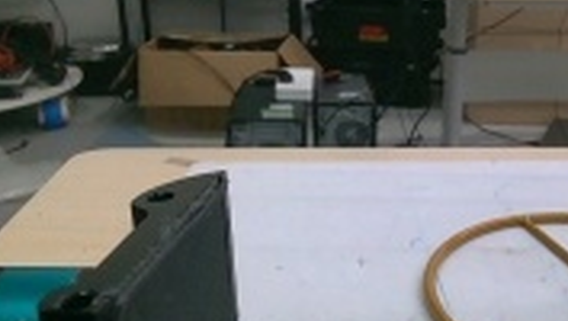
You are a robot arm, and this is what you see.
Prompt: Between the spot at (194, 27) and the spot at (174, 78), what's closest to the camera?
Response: the spot at (174, 78)

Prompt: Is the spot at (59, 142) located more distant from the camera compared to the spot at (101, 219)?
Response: yes

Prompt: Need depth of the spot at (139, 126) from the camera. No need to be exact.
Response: approximately 9 ft

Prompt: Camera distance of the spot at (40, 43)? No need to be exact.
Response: approximately 10 ft

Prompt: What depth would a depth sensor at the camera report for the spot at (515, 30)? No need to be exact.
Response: approximately 8 ft

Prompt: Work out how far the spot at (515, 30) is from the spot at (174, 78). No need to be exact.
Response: approximately 4 ft

